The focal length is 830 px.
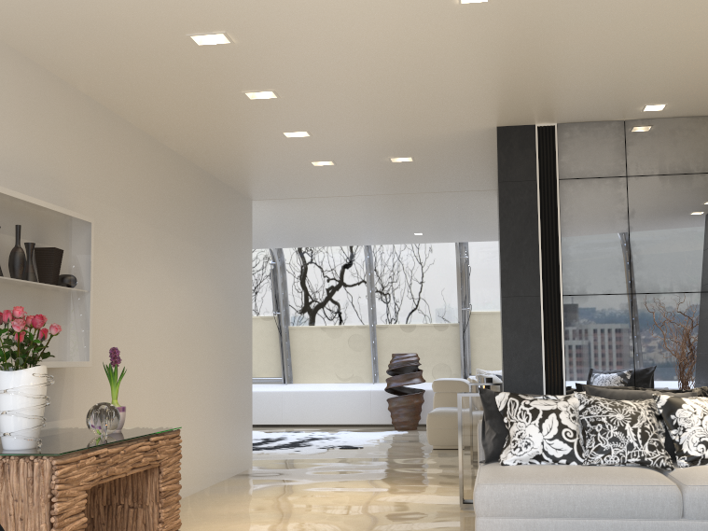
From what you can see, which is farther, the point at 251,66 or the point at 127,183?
the point at 127,183

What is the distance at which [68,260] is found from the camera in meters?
4.90

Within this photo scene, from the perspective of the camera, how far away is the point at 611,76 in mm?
5220

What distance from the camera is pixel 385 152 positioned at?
23.3ft

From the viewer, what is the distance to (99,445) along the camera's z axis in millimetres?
3910

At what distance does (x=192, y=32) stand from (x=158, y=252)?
97.7 inches

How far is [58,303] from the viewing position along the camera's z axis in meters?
4.77

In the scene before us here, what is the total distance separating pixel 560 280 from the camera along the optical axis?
20.1 feet

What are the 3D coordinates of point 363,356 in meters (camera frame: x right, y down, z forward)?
(0.16, 1.57, 14.34)

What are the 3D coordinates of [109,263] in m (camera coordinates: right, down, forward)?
(-1.69, -0.01, 5.78)

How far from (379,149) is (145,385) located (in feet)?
8.86

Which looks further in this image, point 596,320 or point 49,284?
point 596,320

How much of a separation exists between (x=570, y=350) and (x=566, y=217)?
99cm

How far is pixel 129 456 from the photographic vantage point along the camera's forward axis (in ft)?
13.8

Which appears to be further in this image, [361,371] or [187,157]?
[361,371]

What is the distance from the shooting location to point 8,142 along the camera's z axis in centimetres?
465

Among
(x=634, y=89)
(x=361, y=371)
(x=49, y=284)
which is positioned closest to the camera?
(x=49, y=284)

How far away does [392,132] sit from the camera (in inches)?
256

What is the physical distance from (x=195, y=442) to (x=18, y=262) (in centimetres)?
328

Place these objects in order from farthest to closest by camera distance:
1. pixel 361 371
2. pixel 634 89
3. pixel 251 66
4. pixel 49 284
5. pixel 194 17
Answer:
pixel 361 371 → pixel 634 89 → pixel 251 66 → pixel 49 284 → pixel 194 17

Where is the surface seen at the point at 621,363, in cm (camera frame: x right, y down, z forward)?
(196, 72, 599)

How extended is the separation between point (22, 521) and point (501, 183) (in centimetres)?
411

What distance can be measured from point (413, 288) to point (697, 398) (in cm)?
886
